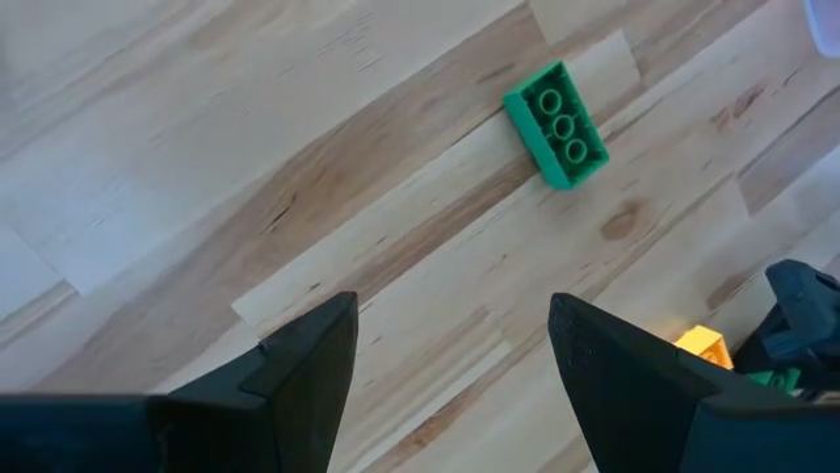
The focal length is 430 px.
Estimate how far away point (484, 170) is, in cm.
24.9
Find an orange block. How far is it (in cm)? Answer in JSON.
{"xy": [701, 342], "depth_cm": 30.2}
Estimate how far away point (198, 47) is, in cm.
19.6
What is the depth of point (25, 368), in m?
0.199
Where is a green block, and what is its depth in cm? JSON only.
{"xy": [544, 104], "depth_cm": 23.9}
